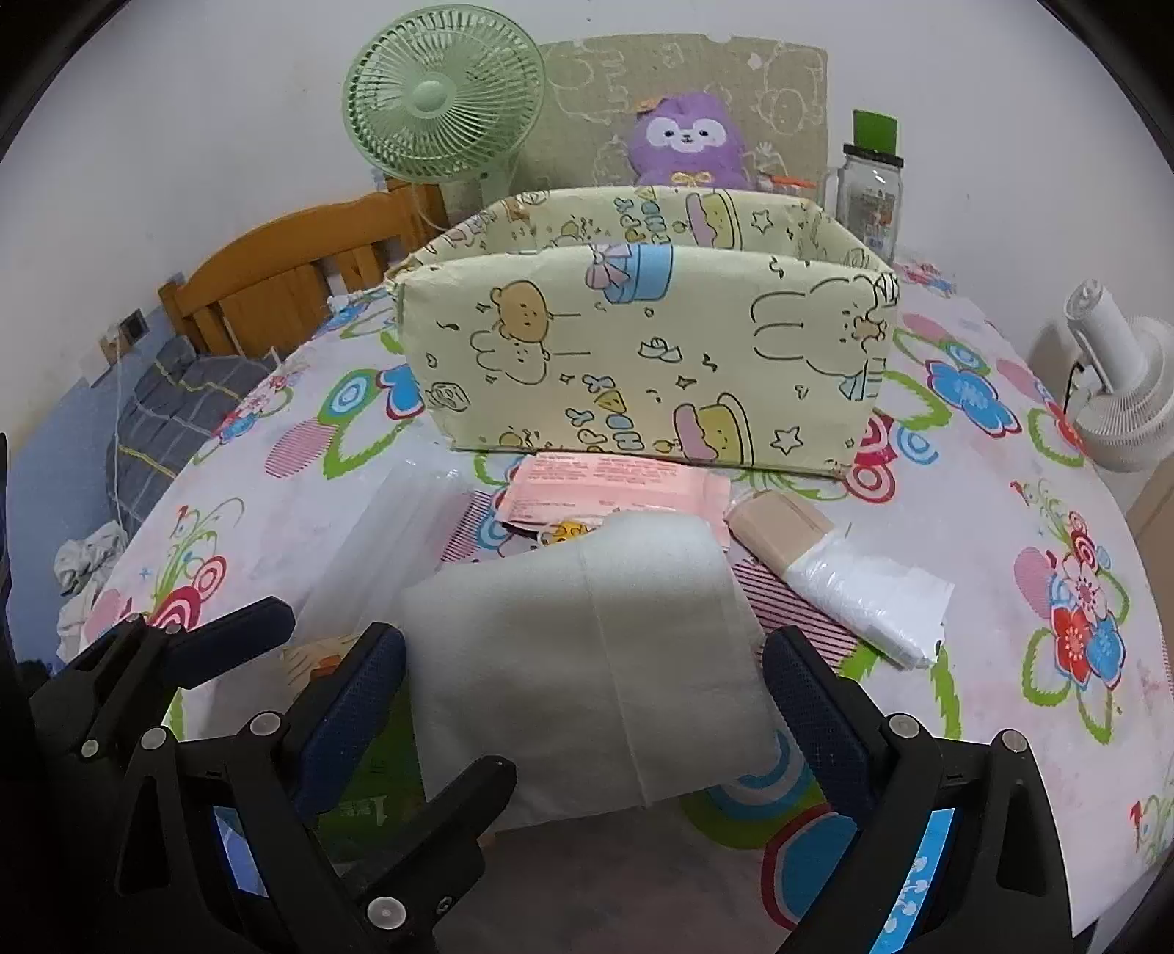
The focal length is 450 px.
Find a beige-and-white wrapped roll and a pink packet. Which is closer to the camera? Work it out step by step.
Beige-and-white wrapped roll: at (844, 580), depth ≈ 13.6 cm
Pink packet: at (610, 492), depth ≈ 18.2 cm
Comparison: 13.6 < 18.2
Answer: beige-and-white wrapped roll
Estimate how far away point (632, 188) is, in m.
0.23
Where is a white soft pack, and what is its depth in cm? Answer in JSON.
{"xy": [588, 661], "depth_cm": 10.0}
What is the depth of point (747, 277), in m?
0.12
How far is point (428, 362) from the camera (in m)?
0.17
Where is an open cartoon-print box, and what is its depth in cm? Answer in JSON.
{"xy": [646, 353], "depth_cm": 15.5}
